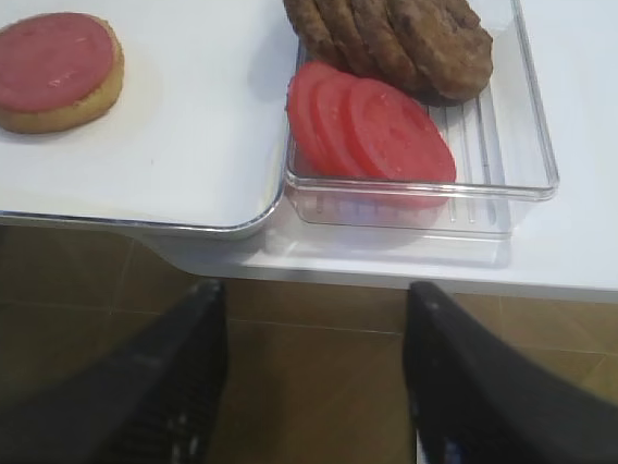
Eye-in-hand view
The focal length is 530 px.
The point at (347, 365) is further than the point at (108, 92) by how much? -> Approximately 72 centimeters.
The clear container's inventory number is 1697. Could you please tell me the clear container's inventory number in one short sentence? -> The clear container's inventory number is 1697.
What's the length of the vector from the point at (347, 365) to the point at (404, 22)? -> About 85 centimeters, straight-line.
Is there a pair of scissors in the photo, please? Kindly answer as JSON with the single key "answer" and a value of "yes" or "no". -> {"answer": "no"}
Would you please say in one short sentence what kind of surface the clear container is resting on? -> It is resting on a flat white surface.
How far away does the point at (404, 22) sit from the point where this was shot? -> 30 centimeters, roughly.
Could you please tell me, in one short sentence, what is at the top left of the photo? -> It is a round, tan item with a flat red top.
